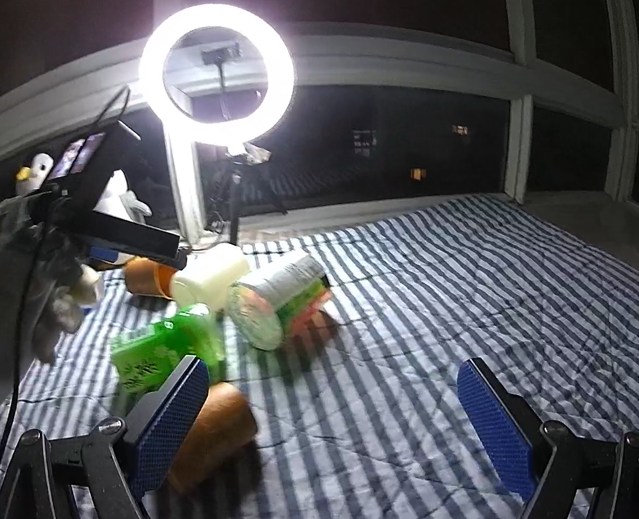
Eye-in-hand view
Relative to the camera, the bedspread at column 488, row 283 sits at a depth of 43.9 cm.
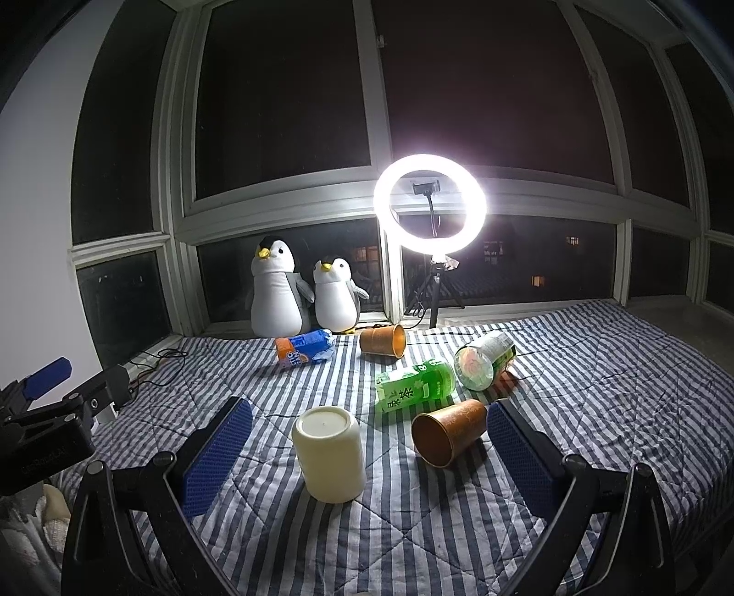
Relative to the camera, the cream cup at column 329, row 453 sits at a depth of 25.6 cm.
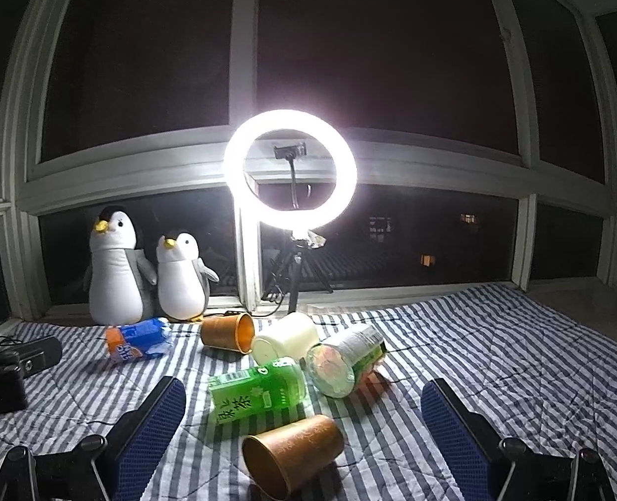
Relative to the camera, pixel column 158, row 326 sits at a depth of 50.0 cm.
